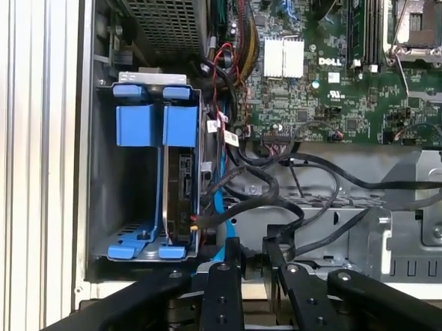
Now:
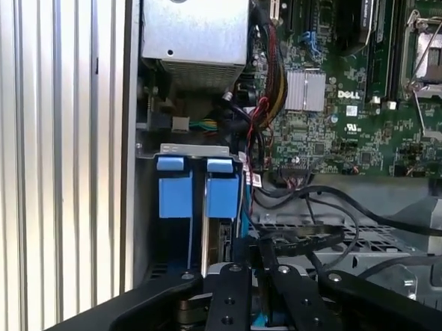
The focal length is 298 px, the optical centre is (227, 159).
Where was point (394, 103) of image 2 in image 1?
[376, 66]
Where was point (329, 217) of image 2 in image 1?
[317, 190]
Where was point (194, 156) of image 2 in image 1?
[153, 86]
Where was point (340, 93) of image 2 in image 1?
[321, 60]
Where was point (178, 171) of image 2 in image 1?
[135, 99]
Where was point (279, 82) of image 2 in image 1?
[249, 36]
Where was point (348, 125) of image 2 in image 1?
[331, 92]
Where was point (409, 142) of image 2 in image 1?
[396, 108]
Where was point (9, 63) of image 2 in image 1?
[2, 41]
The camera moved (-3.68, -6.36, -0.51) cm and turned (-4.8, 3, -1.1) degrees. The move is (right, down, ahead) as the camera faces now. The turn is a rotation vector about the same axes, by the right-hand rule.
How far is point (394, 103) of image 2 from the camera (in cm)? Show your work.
Match in image 1: (376, 66)
Lens distortion: small
Without the rotation = (376, 66) rotated by (4.8, -3, 1.1) degrees = (363, 43)
Parallax in y = 43 − 103 = -60 px
Pixels from centre = 43 − 159 = -116 px
Depth = (focal length × move down − pixels from centre × move ahead) ÷ parallax = (298 × (-6.36) − (-116) × (-0.51)) ÷ (-60) = (-1895.28 − 59.16) ÷ (-60) = -1954.44 ÷ (-60) = 32.6 cm
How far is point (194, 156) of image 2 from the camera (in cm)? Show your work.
Match in image 1: (153, 86)
Lens distortion: small
Without the rotation = (153, 86) rotated by (4.8, -3, 1.1) degrees = (136, 56)
Parallax in y = 56 − 156 = -100 px
Pixels from centre = 56 − 159 = -103 px
Depth = (focal length × move down − pixels from centre × move ahead) ÷ parallax = (298 × (-6.36) − (-103) × (-0.51)) ÷ (-100) = (-1895.28 − 52.53) ÷ (-100) = -1947.81 ÷ (-100) = 19.5 cm
